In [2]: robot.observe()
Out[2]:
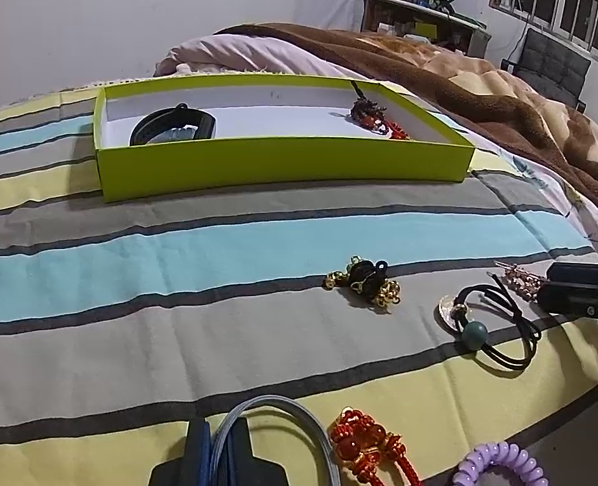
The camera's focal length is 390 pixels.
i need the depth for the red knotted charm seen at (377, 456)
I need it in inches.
4.6 in.
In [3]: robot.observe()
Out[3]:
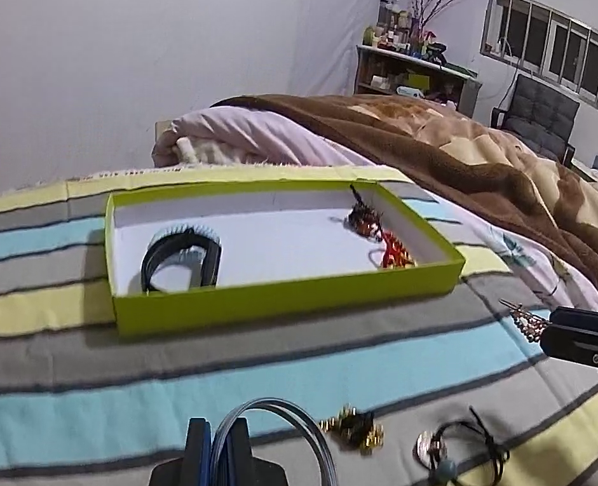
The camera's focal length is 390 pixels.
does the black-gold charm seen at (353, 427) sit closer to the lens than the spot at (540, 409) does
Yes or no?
Yes.
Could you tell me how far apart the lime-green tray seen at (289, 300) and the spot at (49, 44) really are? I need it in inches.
47.0 in.
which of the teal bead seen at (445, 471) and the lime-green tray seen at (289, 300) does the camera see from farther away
The lime-green tray.
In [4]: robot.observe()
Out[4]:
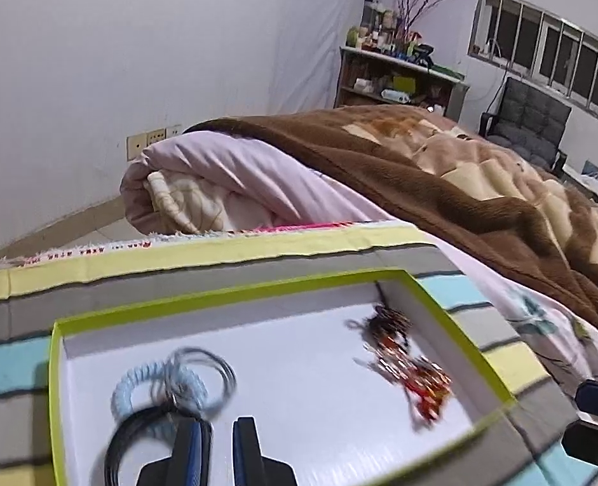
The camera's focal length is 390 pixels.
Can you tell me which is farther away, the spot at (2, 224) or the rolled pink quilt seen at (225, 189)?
The spot at (2, 224).
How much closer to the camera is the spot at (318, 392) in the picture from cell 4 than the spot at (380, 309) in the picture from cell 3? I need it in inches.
1.9 in.
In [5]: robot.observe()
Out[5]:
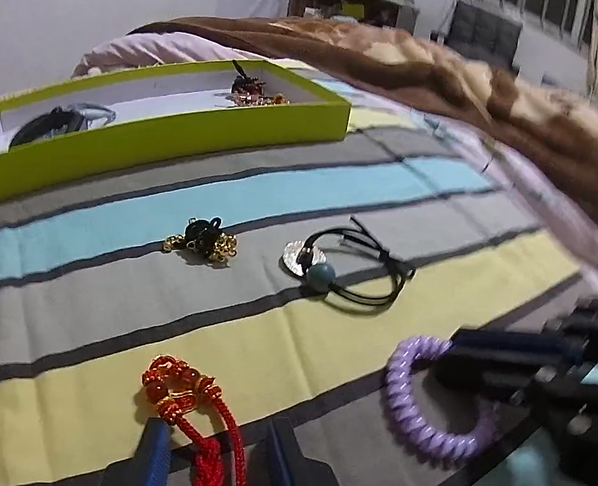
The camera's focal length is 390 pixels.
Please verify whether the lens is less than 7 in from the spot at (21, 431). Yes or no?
Yes.
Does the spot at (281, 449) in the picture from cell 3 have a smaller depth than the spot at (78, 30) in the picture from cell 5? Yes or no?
Yes.
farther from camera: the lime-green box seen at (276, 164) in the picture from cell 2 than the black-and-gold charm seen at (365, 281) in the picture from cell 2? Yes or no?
Yes.
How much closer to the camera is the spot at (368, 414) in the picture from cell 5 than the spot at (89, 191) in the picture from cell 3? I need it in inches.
10.0 in.
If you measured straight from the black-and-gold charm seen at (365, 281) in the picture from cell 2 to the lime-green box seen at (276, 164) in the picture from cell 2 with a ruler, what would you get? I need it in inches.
3.8 in.
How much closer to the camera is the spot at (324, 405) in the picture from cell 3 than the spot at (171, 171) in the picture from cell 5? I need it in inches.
1.3 in.
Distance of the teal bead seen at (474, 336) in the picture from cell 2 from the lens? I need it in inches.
6.5 in.
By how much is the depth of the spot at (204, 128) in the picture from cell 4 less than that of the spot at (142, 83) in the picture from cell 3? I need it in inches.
23.1 in.
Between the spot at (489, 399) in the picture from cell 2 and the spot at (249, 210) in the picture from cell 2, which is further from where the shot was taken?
The spot at (249, 210) in the picture from cell 2.
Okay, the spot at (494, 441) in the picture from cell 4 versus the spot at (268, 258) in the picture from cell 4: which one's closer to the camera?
The spot at (494, 441) in the picture from cell 4.
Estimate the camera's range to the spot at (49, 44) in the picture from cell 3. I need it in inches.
36.1 in.
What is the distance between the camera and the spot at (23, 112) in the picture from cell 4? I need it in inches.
34.8 in.
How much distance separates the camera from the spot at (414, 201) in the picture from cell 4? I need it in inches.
26.2 in.
